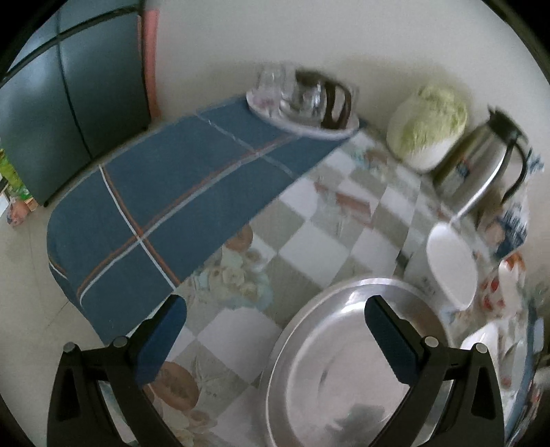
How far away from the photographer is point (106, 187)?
0.779 ft

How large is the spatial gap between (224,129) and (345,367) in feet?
1.321

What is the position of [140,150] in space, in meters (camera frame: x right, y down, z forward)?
(-0.229, -0.148, 0.288)

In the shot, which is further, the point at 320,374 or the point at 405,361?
the point at 320,374

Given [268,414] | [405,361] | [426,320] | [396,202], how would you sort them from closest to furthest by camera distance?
[405,361] < [268,414] < [426,320] < [396,202]

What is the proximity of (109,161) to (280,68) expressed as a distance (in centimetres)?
40.0

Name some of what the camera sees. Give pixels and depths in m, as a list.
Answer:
- white bowl (450, 265): 0.226 m
- blue cloth (165, 206): 0.238 m

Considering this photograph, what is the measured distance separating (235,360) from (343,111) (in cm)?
42.7

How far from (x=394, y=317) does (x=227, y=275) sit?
6.46 inches

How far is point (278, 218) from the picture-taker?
0.255 m

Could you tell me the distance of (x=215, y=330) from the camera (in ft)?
0.579

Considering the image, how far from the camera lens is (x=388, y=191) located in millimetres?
328

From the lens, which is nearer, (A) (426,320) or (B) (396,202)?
(A) (426,320)

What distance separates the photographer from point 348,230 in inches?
10.38

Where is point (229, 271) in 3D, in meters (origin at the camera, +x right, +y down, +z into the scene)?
(-0.046, 0.035, 0.211)

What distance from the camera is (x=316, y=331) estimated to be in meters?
0.189

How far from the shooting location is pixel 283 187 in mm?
284

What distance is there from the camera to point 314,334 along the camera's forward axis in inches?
7.40
